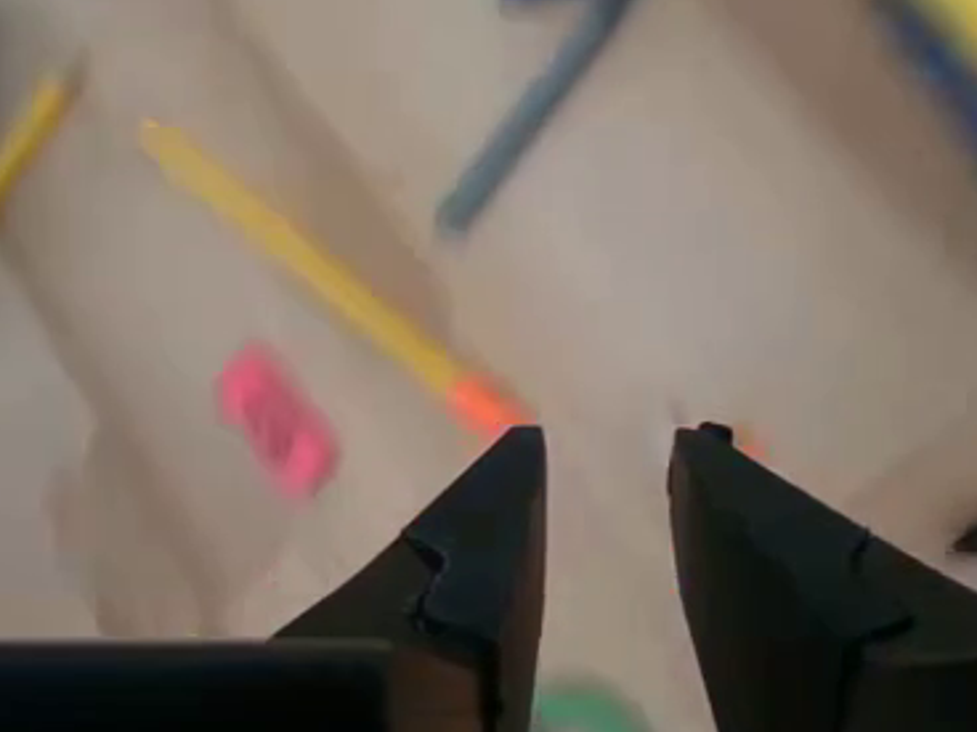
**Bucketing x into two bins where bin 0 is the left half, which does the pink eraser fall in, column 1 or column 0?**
Column 0.

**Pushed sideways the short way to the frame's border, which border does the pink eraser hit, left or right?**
Left.

